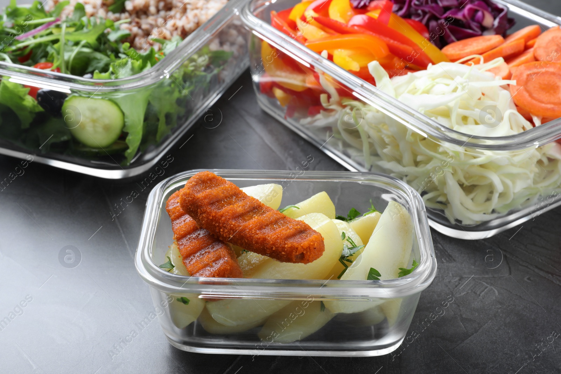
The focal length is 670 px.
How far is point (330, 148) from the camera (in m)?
0.455
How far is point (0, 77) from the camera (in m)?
0.425
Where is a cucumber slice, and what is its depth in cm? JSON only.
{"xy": [93, 120], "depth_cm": 41.5}
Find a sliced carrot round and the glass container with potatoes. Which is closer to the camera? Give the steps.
Sliced carrot round: at (472, 46), depth ≈ 45.7 cm
Glass container with potatoes: at (290, 291), depth ≈ 29.6 cm
Comparison: 29.6 < 45.7
Answer: glass container with potatoes
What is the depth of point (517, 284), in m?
0.373
